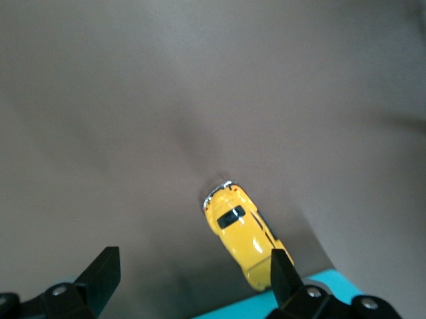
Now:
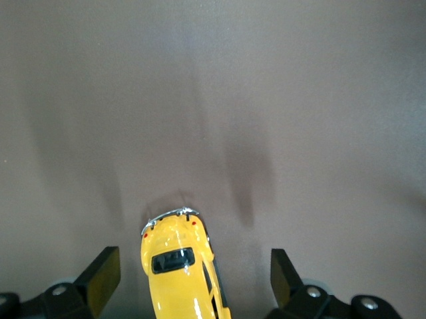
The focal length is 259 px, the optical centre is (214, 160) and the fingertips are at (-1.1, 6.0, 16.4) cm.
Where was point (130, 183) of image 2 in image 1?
[183, 179]
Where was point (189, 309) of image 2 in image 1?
[253, 247]
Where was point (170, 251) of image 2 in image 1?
[226, 212]
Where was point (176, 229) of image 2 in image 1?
[225, 197]
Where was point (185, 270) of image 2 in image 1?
[240, 221]
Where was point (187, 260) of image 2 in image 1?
[239, 214]
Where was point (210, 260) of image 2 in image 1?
[255, 210]
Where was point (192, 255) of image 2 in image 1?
[241, 210]
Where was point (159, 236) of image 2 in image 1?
[215, 206]
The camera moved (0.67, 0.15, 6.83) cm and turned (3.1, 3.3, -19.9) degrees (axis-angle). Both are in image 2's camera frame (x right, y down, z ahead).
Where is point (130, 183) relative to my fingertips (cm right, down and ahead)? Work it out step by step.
In image 1: (183, 179)
Lens distortion: small
With the camera's turn undone = (183, 179) rotated by (-3.1, -3.3, 19.9) degrees = (161, 179)
Shift in x = 161 - 130 = 31 px
Pixels from centre = 161 - 214 = -53 px
Depth = (focal length * move right - pixels from centre * move ahead) / shift = (259 * 0.67 - (-53) * 6.83) / 31 = (173.53 - (-361.99)) / 31 = 535.52 / 31 = 17.3 cm
Right of the camera = (x - centre x) * depth / focal length = (130 - 214) * 17.3 / 259 = -5.6 cm
Down from the camera = (y - centre y) * depth / focal length = (183 - 160) * 17.3 / 259 = 1.5 cm
Offset = (right, down, depth) - fingertips = (-5.6, 1.5, 17.3) - (-1.1, 6.0, 16.4) = (-4.5, -4.5, 0.9) cm
Would the fingertips close on that exact spot? no
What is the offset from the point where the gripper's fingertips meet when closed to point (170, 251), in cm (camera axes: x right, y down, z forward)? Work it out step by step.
In image 1: (226, 212)
Lens distortion: small
With the camera's turn undone = (226, 212) rotated by (-3.1, -3.3, 19.9) degrees = (190, 225)
Shift in y = 225 - 251 = -26 px
Pixels from centre = 225 - 160 = 65 px
Depth = (focal length * move down - pixels from centre * move ahead) / shift = (259 * 0.15 - 65 * 6.83) / (-26) = (38.85 - 443.95) / (-26) = -405.1 / (-26) = 15.6 cm
Right of the camera = (x - centre x) * depth / focal length = (170 - 214) * 15.6 / 259 = -2.7 cm
Down from the camera = (y - centre y) * depth / focal length = (251 - 160) * 15.6 / 259 = 5.5 cm
Offset = (right, down, depth) - fingertips = (-2.7, 5.5, 15.6) - (-1.1, 6.0, 16.4) = (-1.6, -0.5, -0.8) cm
Would the fingertips close on that exact spot? yes
